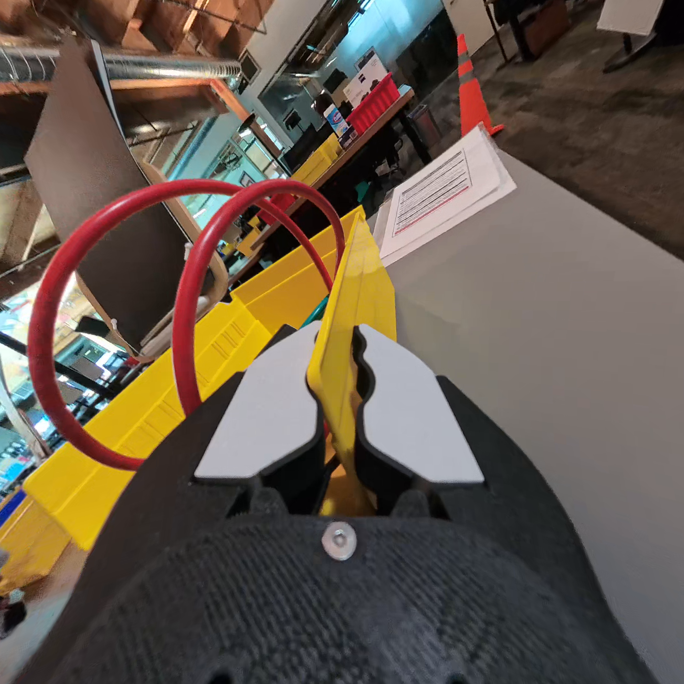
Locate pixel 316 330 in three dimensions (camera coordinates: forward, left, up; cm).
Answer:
(11.8, 1.0, 0.5)

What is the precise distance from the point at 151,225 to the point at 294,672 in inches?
21.88

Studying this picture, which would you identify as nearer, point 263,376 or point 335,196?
point 263,376

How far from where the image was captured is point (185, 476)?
2.52 inches

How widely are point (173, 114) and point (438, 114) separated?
399.2 centimetres

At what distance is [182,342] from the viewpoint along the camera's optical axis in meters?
0.096

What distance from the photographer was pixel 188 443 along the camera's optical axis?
0.072m

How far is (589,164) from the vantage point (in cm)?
137.7

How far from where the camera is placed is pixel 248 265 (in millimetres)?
1939

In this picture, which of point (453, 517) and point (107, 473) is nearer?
point (453, 517)

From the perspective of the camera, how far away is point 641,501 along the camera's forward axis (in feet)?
0.372

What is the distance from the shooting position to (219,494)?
0.200 ft

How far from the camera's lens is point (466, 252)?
0.983 ft

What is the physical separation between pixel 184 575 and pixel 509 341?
0.211 metres

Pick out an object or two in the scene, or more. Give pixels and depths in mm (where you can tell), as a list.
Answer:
- yellow bin (155, 418): 238 mm
- red ethernet cord (43, 333)
- orange cone (472, 88): 2214 mm
- printed sheet (440, 192): 444 mm

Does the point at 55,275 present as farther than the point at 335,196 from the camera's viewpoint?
No

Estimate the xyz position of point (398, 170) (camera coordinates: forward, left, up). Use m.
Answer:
(3.473, -0.683, 2.080)

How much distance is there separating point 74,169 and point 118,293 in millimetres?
217
